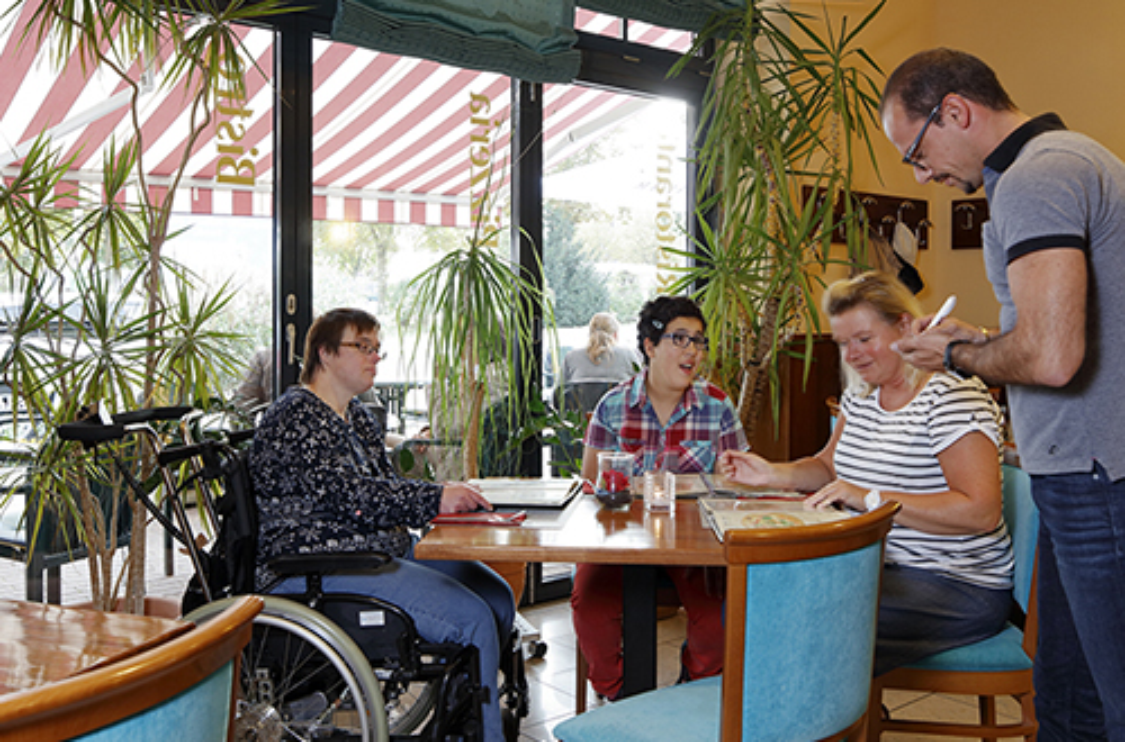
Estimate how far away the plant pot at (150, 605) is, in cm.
286.1
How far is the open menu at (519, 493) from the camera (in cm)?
235.5
